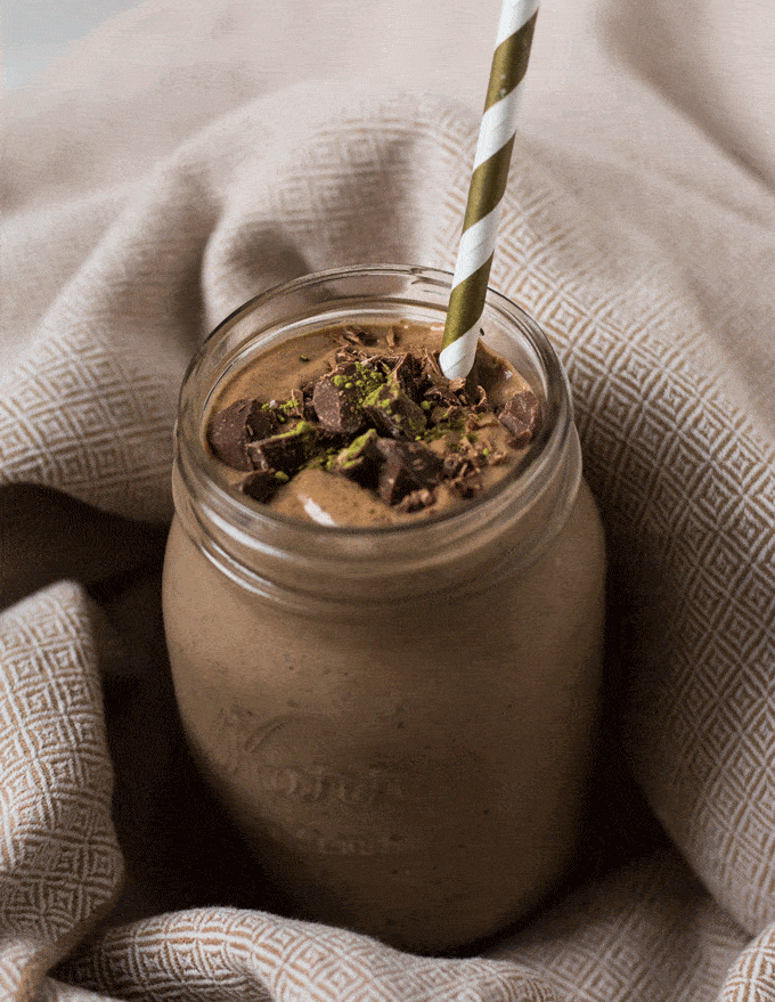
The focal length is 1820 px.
How far does the glass mason jar seen at [392, 653] extend at its longest? -> 12.9 cm
How long is the chocolate chunk seen at [239, 431] physically? -> 1.3 cm
How far is the jar rim from me, looking through this camera? -> 31.2 cm
Width across the jar rim, please. -> 7.1 cm
What would you say the width of the glass mason jar seen at [392, 653] is? -> 8.0 cm
